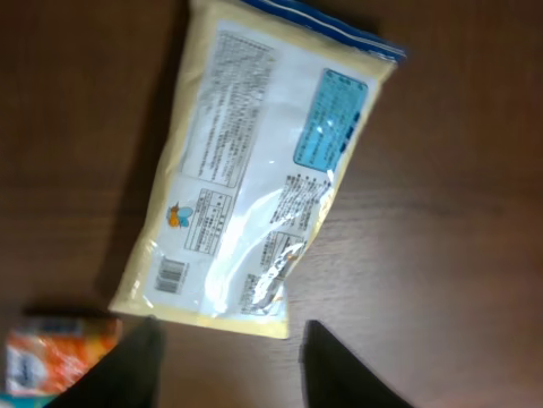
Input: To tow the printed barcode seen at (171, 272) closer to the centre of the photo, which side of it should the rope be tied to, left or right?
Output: right
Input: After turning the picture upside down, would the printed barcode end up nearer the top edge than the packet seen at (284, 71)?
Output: yes
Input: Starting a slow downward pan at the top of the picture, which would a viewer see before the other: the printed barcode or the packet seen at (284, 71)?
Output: the packet
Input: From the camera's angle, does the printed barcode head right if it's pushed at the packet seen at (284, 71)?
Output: yes
